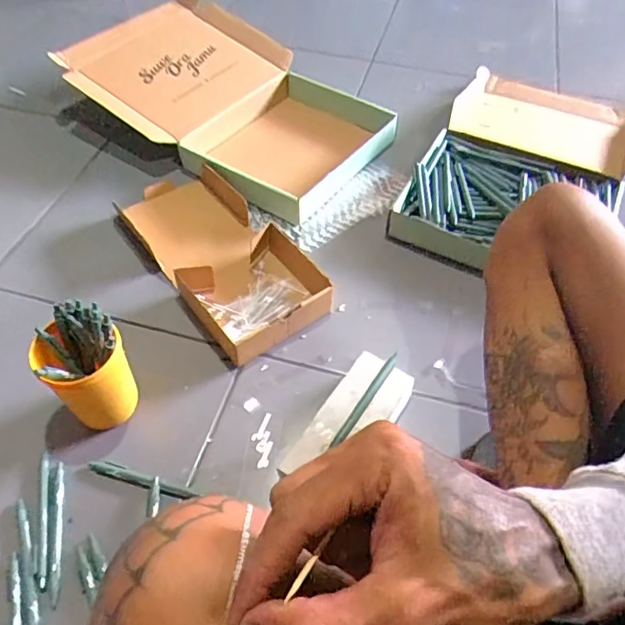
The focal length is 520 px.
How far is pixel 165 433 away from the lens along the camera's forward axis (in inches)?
25.34

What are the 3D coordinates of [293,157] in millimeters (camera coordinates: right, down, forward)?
(-40, -329, 1113)

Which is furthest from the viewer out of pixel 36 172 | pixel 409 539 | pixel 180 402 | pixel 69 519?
pixel 36 172

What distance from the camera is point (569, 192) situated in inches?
20.55

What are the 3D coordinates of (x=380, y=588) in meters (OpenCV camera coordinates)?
(0.024, 0.099, 0.188)

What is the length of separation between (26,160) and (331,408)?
0.682 meters

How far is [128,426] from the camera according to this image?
24.76 inches

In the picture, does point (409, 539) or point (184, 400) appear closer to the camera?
point (409, 539)

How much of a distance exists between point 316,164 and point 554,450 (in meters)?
0.796

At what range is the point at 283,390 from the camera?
2.120 ft

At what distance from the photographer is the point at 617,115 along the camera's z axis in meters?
1.032

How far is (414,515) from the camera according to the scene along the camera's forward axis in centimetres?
19.6

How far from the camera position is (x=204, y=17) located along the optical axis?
990 mm

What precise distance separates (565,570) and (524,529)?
0.069 ft

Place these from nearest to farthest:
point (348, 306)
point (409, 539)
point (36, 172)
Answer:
point (409, 539) < point (348, 306) < point (36, 172)

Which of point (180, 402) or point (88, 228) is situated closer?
point (180, 402)

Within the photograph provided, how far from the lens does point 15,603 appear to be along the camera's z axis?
493 millimetres

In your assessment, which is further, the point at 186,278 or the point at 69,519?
the point at 186,278

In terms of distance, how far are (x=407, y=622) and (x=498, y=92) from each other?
41.15 inches

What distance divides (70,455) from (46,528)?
0.299 ft

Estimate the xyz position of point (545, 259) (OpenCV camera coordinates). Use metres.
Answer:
(0.237, -0.055, 0.534)

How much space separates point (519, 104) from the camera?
0.972 m

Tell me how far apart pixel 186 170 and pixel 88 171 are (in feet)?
0.616
